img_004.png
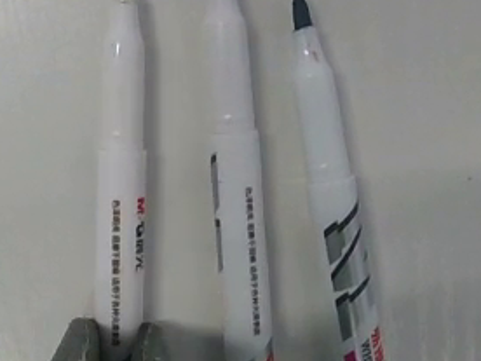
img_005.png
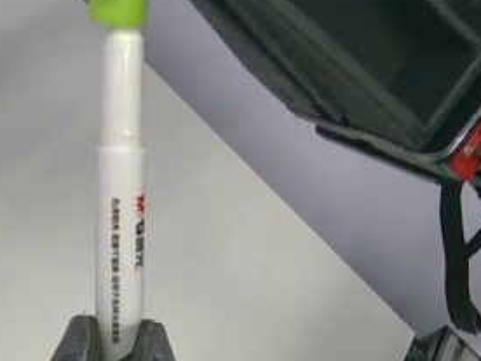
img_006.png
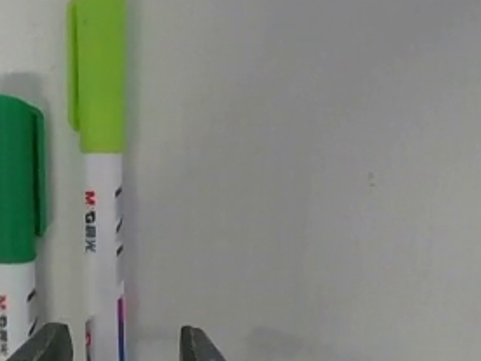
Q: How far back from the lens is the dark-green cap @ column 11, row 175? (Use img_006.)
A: Around 16.1 centimeters.
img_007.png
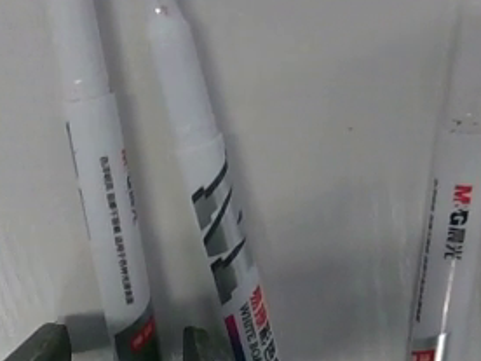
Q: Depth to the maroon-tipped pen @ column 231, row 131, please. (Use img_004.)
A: Around 13.8 centimeters.
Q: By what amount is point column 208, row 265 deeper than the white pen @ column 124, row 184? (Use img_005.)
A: Around 42.0 centimeters.
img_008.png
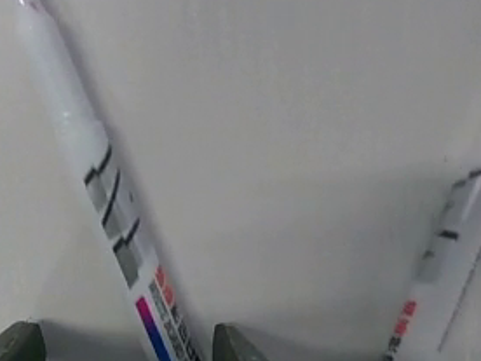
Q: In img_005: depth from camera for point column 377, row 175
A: Around 65.7 centimeters.
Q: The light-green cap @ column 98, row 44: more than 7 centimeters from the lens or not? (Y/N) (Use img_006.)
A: Y.
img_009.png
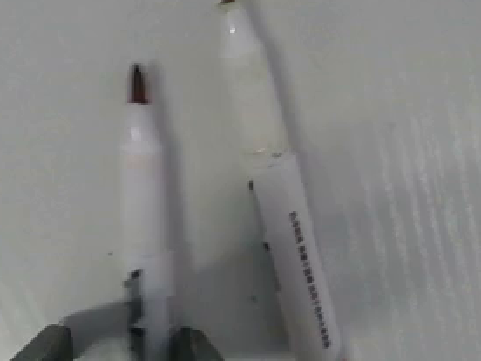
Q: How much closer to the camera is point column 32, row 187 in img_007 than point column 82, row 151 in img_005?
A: 41.0 centimeters.
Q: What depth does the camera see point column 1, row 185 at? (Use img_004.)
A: Around 13.9 centimeters.
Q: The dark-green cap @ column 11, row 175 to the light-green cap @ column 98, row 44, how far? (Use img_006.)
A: Around 3.8 centimeters.
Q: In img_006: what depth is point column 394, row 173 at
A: Around 18.6 centimeters.
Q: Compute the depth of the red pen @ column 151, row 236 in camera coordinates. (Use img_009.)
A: Around 13.6 centimeters.
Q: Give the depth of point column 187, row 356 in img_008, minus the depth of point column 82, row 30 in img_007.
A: 2.2 centimeters.
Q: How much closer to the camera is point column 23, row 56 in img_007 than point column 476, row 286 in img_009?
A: 2.1 centimeters.
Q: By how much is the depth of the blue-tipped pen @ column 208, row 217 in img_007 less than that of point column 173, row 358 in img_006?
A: 4.6 centimeters.
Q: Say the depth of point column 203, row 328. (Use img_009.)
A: Around 14.5 centimeters.
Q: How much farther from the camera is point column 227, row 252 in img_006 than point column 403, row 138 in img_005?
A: 2.9 centimeters.
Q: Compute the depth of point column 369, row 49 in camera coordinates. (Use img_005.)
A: Around 14.7 centimeters.
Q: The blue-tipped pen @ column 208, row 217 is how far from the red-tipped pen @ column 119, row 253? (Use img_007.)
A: Around 1.9 centimeters.
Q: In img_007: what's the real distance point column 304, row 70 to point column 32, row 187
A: Around 5.7 centimeters.
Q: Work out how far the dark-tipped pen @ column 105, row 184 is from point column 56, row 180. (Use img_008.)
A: Around 1.0 centimeters.
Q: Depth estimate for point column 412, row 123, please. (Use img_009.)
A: Around 13.4 centimeters.
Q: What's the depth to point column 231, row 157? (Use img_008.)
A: Around 13.9 centimeters.
